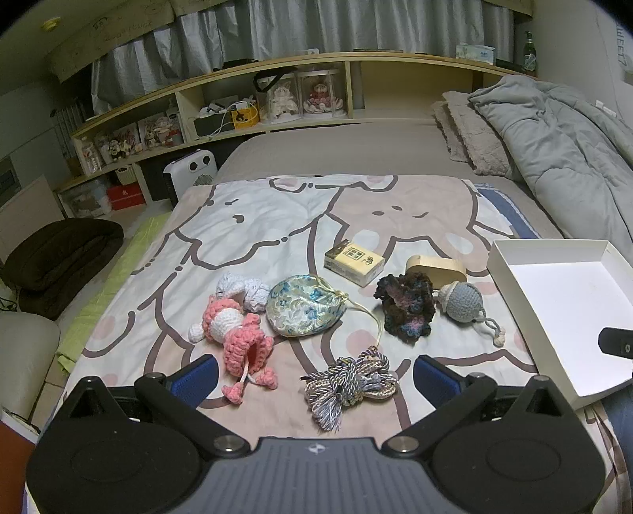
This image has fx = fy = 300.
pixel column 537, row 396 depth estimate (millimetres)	72
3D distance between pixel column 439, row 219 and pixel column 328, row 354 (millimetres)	356
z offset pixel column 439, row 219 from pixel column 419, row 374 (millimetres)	389
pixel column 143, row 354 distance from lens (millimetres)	319
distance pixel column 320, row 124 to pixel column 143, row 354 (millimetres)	1049
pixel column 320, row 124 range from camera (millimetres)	1037
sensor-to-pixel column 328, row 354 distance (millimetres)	325
